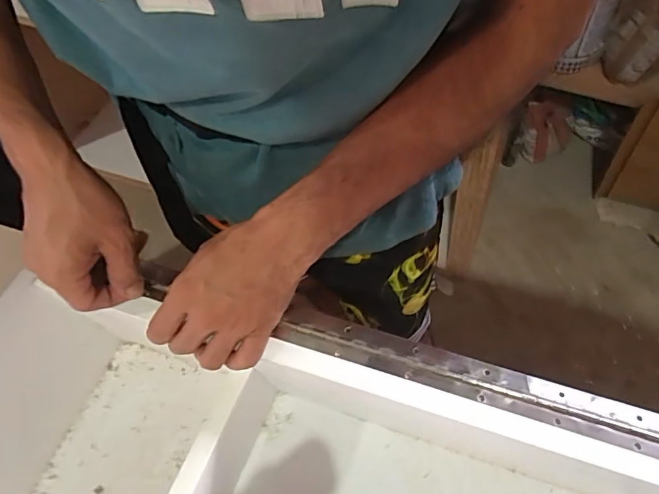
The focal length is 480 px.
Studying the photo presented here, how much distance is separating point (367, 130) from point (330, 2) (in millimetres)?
108

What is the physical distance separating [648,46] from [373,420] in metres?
0.921

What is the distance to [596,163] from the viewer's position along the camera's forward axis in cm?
126.2

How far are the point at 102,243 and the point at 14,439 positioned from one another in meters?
0.255

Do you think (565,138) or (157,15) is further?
(565,138)

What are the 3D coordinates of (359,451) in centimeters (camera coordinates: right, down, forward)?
(3.7, 22.5, 52.2)

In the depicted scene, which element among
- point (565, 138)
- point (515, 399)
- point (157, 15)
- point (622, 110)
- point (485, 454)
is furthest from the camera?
point (565, 138)

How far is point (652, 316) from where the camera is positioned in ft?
3.502

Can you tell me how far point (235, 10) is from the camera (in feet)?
0.832

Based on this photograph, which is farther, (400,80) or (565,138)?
(565,138)

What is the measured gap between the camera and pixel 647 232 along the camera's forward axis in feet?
3.871

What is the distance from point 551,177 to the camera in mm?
1346

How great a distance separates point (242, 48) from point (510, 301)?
105.0cm

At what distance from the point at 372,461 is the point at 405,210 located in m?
0.274

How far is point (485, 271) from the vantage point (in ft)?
4.005

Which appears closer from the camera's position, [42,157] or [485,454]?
[42,157]

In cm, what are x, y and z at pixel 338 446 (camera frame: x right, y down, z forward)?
(1.4, 21.9, 52.7)

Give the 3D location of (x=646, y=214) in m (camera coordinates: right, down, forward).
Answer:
(0.879, -0.090, 1.203)

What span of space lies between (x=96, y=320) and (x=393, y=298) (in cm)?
32.9

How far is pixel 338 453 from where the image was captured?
0.523m

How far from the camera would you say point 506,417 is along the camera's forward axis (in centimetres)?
37.3

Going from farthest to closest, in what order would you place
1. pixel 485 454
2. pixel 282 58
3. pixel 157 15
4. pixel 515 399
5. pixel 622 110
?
pixel 622 110 > pixel 485 454 > pixel 515 399 > pixel 282 58 > pixel 157 15

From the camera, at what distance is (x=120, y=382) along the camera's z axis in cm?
60.5
